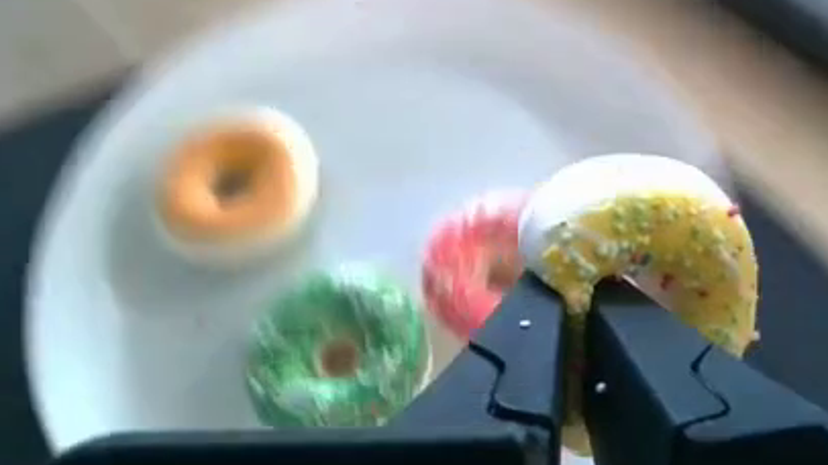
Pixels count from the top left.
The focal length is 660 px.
[request] Suppose you stand behind the camera facing the same way. Which shoulder, right or left, is the orange donut at (237, 184) farther from?
[reply] right
[request] Moving the center of a region of interest from the yellow sprinkled donut at (667, 247) over to the orange donut at (237, 184), is the horizontal move to the right or left?
[reply] left
[request] With the gripper at the image centre, which of its sides is less likely to bump the yellow sprinkled donut at (667, 247), left or right?
[reply] left
